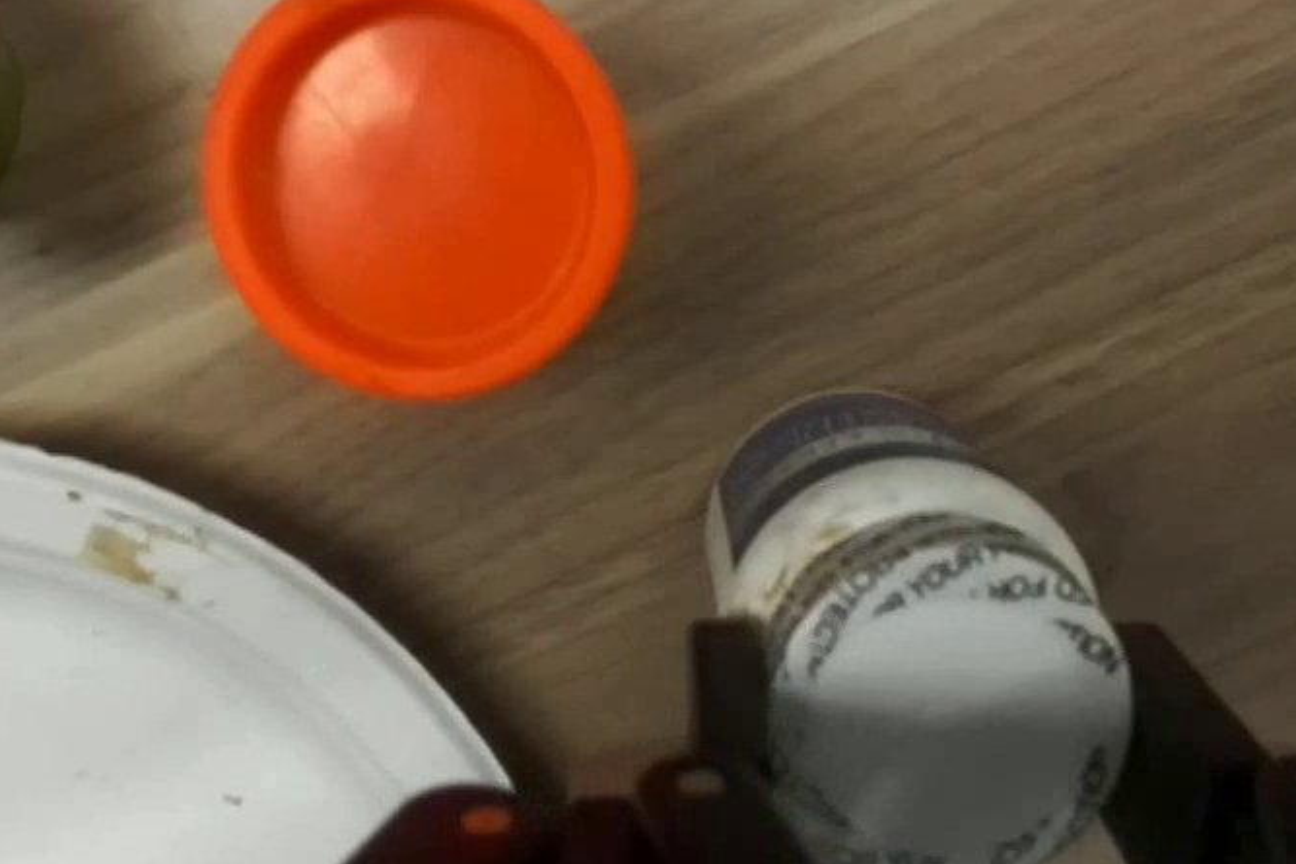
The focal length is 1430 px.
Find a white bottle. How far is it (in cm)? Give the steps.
Pixel: (902, 569)
Edges: (772, 677), (1093, 582)
Apparent size = sqrt((1093 - 772)^2 + (677 - 582)^2) = 335 px
True size ≈ 3.6 cm
Depth = focal length * true size / apparent size = 1430 * 3.6 / 335 = 15.4 cm
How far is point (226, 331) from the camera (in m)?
0.227
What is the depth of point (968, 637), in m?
0.151
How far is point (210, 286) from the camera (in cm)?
22.6
